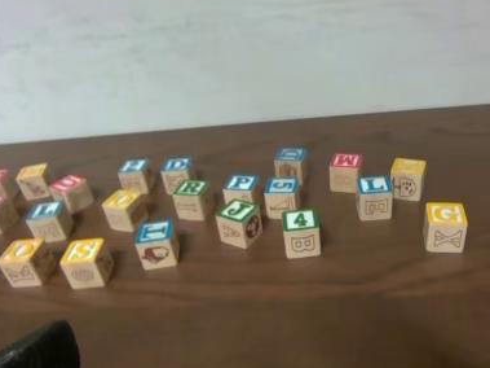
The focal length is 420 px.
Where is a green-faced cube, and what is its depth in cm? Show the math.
Pixel: (301, 226)
Edges: (299, 210), (304, 257)
Size in the image = √((304 − 299)² + (257 − 210)²) = 47 px
Physical size ≈ 4.1 cm
Distance = focal length × physical size ÷ size in the image = 420 × 4.1 ÷ 47 = 36.6 cm
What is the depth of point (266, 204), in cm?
40.8
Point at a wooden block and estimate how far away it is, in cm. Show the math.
Pixel: (445, 219)
Edges: (445, 202), (445, 252)
Size in the image = 252 − 202 = 50 px
Physical size ≈ 4.1 cm
Distance = focal length × physical size ÷ size in the image = 420 × 4.1 ÷ 50 = 34.4 cm
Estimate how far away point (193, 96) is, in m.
0.606
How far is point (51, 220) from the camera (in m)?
0.408
